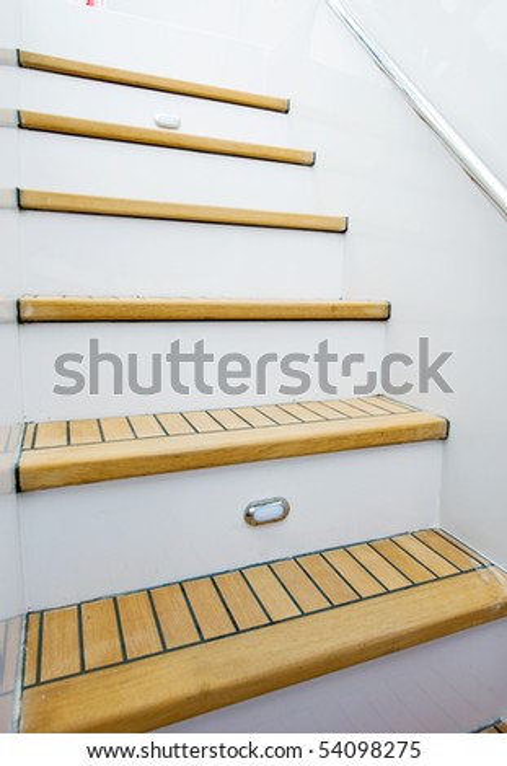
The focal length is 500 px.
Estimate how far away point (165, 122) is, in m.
1.561
